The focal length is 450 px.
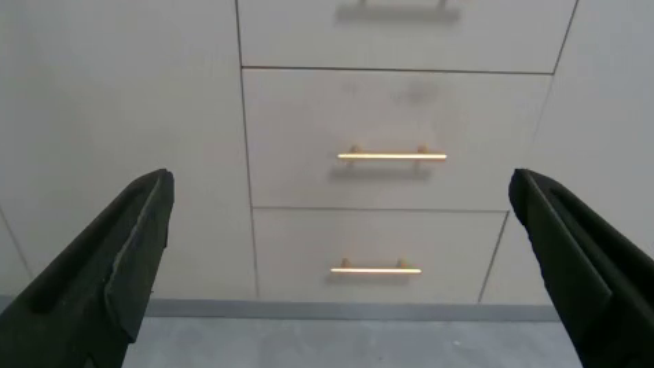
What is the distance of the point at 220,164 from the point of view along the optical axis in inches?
25.01

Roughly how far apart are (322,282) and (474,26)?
0.456 meters

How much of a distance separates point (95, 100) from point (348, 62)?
1.098 feet

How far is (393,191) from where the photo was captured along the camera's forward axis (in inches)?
25.91

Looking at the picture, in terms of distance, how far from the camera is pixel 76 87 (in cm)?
57.0

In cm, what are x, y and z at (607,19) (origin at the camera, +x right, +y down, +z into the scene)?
(33.3, -19.5, 54.2)

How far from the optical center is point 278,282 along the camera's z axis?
76.2 cm

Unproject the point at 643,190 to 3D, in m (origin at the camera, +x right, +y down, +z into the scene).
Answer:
(0.470, 0.010, 0.676)

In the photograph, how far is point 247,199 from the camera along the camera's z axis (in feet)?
2.196

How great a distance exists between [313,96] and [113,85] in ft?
0.851

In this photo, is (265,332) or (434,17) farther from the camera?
(265,332)

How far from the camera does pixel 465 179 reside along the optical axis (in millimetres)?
650

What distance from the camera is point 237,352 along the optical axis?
2.662ft

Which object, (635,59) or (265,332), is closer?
(635,59)

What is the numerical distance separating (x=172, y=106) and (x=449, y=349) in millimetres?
640

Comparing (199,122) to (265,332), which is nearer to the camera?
(199,122)

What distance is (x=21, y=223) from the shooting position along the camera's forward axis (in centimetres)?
69.0

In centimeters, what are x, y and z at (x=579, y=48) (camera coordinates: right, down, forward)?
(30.8, -16.6, 56.0)

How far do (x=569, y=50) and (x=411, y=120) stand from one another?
20.6 centimetres

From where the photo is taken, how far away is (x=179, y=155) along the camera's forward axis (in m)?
0.628

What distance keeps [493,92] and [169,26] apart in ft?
1.350
